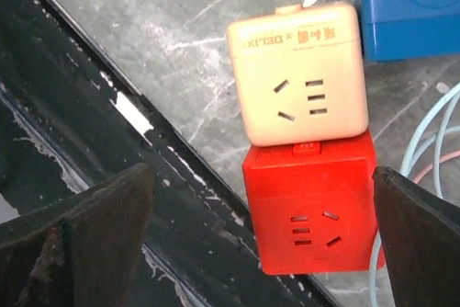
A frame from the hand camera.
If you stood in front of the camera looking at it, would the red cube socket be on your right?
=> no
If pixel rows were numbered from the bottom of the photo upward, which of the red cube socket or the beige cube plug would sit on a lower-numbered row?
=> the red cube socket
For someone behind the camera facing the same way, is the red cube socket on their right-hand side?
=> yes
